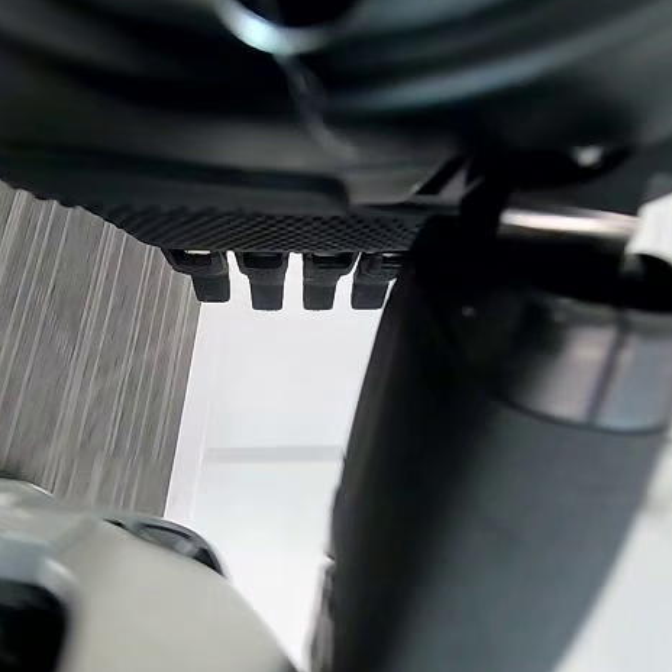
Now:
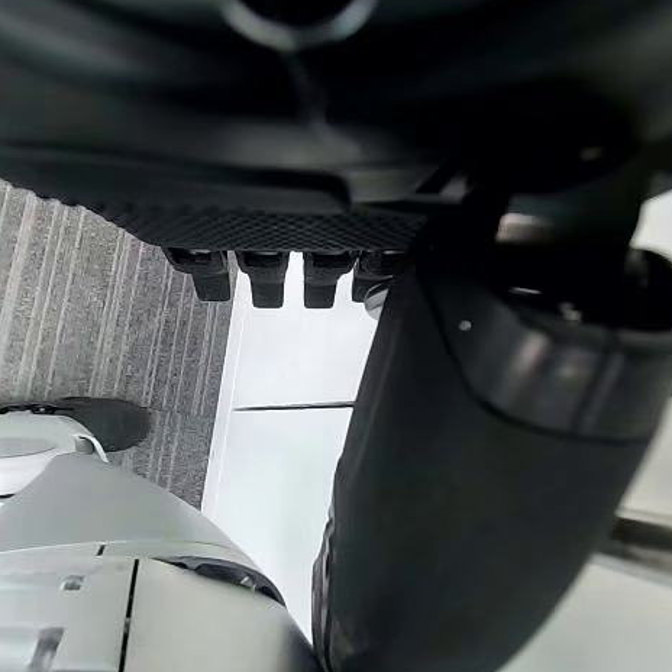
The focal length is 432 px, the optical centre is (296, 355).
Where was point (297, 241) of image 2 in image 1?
on the gripper
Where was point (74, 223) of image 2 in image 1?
[47, 274]
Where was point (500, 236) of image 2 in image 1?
moved
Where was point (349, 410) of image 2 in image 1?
hidden
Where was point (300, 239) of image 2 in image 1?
on the gripper
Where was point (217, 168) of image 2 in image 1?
on the gripper
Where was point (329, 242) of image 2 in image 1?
on the gripper
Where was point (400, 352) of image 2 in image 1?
on the gripper
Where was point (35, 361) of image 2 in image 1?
out of view
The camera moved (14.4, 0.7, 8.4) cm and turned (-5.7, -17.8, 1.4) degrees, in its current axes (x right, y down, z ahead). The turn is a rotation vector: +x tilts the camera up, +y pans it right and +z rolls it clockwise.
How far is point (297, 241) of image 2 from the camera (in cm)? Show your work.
In image 1: it moves with the camera, so can't triangulate
Estimated depth ~ 7.5 cm
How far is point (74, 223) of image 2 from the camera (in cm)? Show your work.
In image 1: (47, 274)
Lens distortion: small
With the camera's turn undone = (47, 274) rotated by (5.7, 17.8, -1.4) degrees = (198, 244)
Parallax in x = 198 - 74 = 124 px
Pixels from centre = 198 - 296 = -98 px
Depth = (focal length * move right - pixels from centre * move ahead) / parallax = (432 * 14.4 - (-98) * 8.4) / 124 = (6220.8 - (-823.2)) / 124 = 7044 / 124 = 56.8 cm
